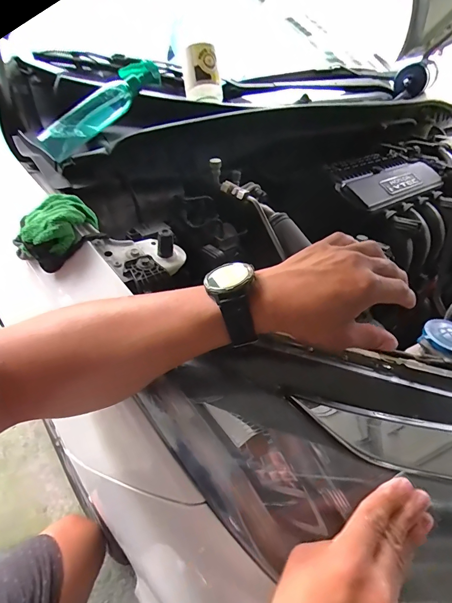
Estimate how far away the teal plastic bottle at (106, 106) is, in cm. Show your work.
Edges: (48, 154), (157, 66)
Real size ~ 22.3 cm
Size in the image = sqrt((157 - 48)**2 + (154 - 66)**2) = 140 px
Focal length ~ 360 px
Distance = focal length * real size / size in the image = 360 * 22.3 / 140 = 57.3 cm
